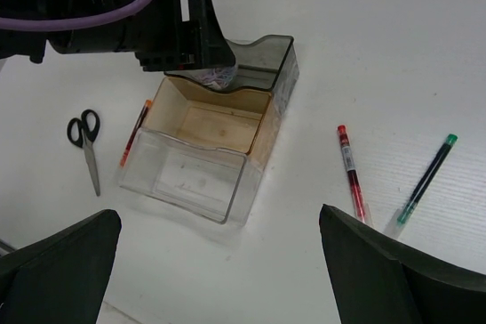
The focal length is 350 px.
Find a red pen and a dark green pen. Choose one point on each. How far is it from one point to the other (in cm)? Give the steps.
Red pen: at (362, 211), depth ~ 38.0 cm
Dark green pen: at (421, 187), depth ~ 36.9 cm
Offset in the image plane ~ 6.4 cm
Depth offset = 38.0 - 36.9 = 1.1 cm
Total distance = sqrt(offset in the image plane**2 + depth offset**2) = sqrt(6.4**2 + 1.1**2) = 6.5 cm
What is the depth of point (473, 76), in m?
0.387
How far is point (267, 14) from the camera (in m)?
0.521
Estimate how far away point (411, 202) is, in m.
0.366
